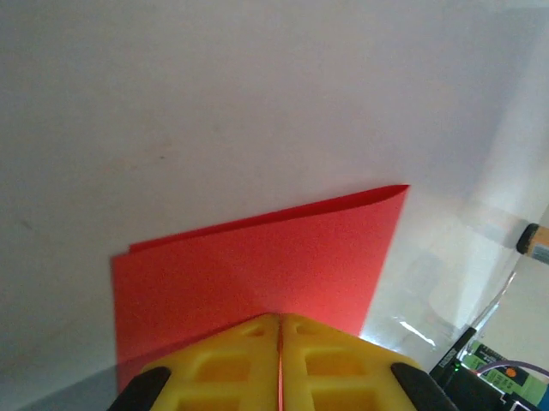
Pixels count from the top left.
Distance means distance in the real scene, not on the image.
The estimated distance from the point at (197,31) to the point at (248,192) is 32 mm.
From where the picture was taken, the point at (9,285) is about 47 mm away.
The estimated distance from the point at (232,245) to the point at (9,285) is 39 mm.
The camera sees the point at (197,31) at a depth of 50 mm.
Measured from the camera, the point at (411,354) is 267 mm away.
